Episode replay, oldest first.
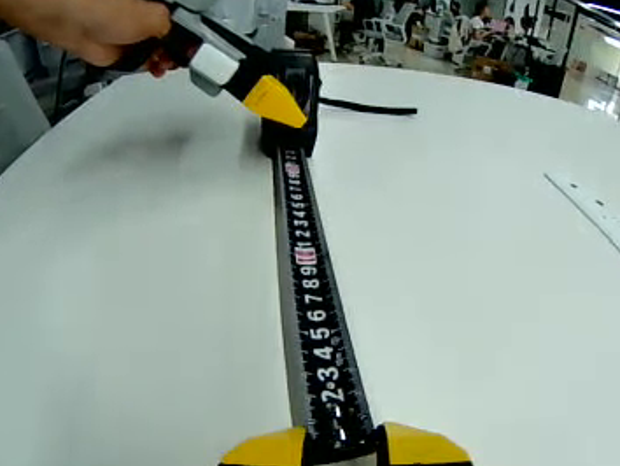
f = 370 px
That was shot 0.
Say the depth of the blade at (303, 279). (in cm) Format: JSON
{"result_cm": 17.9}
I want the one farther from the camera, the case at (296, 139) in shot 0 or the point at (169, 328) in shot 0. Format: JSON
{"result": "case at (296, 139) in shot 0"}
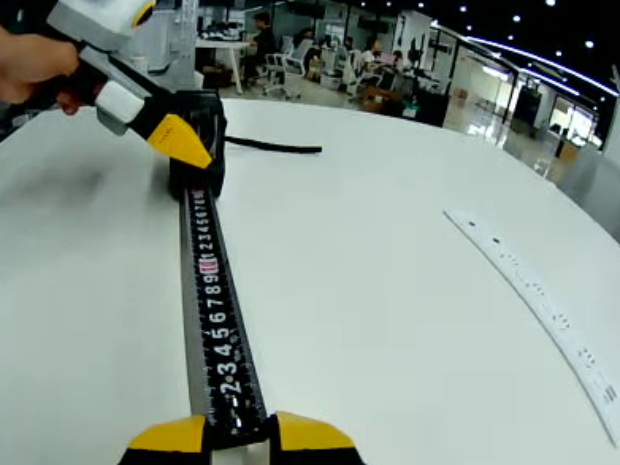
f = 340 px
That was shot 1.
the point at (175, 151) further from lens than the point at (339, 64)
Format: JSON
{"result": false}
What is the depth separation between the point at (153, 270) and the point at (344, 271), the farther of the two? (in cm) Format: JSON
{"result_cm": 3.9}
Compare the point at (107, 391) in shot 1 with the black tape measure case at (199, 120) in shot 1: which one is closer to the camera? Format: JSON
{"result": "point at (107, 391) in shot 1"}
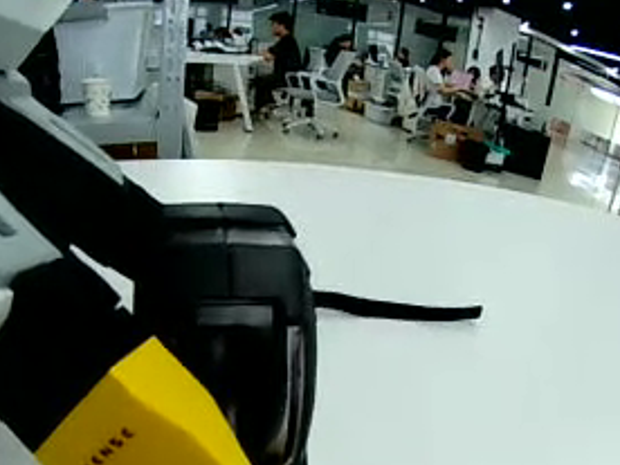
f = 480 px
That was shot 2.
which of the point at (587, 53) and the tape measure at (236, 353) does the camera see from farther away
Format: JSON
{"result": "point at (587, 53)"}
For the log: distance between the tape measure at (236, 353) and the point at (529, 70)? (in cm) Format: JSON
{"result_cm": 633.4}
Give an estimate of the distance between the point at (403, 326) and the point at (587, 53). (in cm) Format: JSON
{"result_cm": 677.7}
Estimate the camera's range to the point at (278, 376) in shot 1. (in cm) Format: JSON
{"result_cm": 15.4}
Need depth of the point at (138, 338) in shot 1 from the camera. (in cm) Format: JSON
{"result_cm": 15.1}
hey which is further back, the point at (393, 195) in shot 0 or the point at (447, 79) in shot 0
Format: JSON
{"result": "point at (447, 79) in shot 0"}
